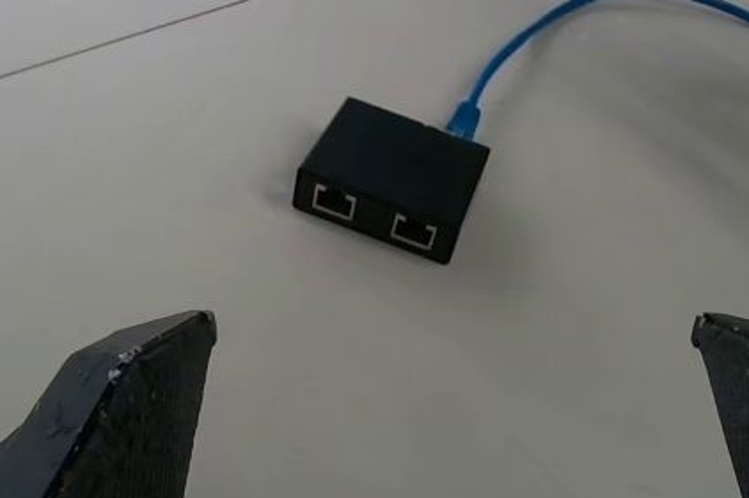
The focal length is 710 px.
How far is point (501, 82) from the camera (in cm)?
26.4
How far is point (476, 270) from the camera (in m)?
0.209
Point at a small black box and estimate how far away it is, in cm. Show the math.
Location: (384, 176)
Opposite edges: (312, 149), (467, 206)
Apparent size = √((467 - 312)² + (206 - 149)²) = 165 px
True size ≈ 4.9 cm
Depth = focal length · true size / apparent size = 710 · 4.9 / 165 = 21.1 cm
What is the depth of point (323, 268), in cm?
20.1
